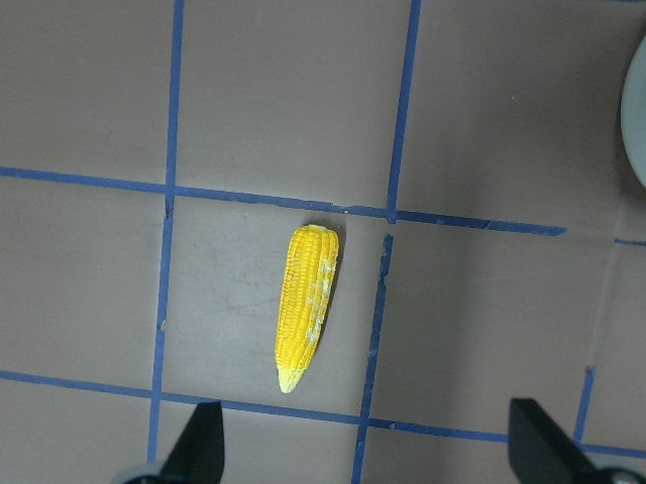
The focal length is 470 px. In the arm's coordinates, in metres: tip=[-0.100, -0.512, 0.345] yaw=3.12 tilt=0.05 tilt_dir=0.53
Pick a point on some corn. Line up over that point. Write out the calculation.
Corn: at (310, 266)
Where the gripper would land: (351, 253)
Gap right in the image ~ -0.042 m
Gap up in the image ~ -0.005 m
Image right, in the arm's axes = (cos(yaw), sin(yaw)) = (cos(3.12), sin(3.12)) = (-1.000, 0.022)
Image up, in the arm's axes = (-sin(yaw), cos(yaw)) = (-0.022, -1.000)
Move = gap right * image right + gap up * image up = -0.042 * (-1.000, 0.022) + (-0.005) * (-0.022, -1.000) = (0.042, 0.004) m
Goal = tip + move = (-0.100, -0.512) + (0.042, 0.004) = (-0.058, -0.508) m
Distance to move = sqrt(0.042**2 + 0.004**2) = 0.042 m
Lined up already (within 0.02 m)? 0.042 >= 0.02, so no
